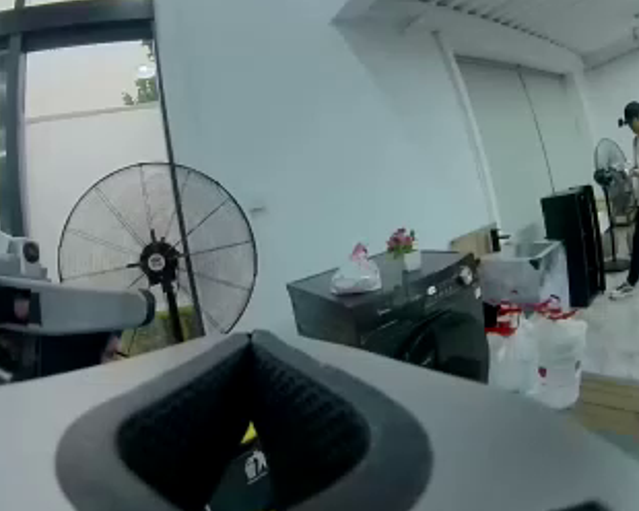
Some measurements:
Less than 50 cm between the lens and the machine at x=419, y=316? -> no
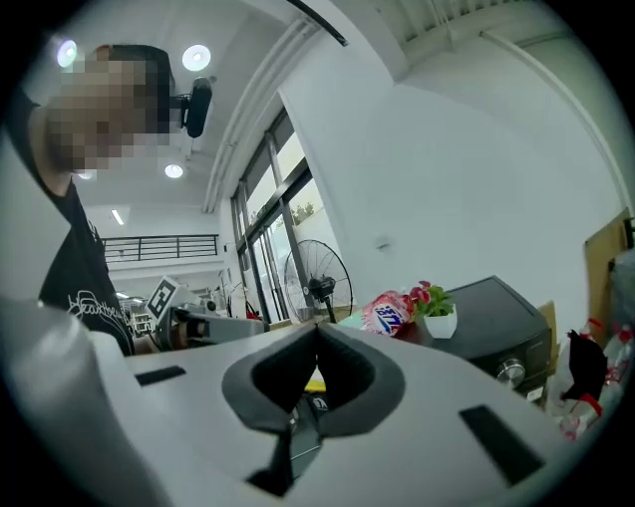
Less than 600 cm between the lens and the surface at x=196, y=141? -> yes
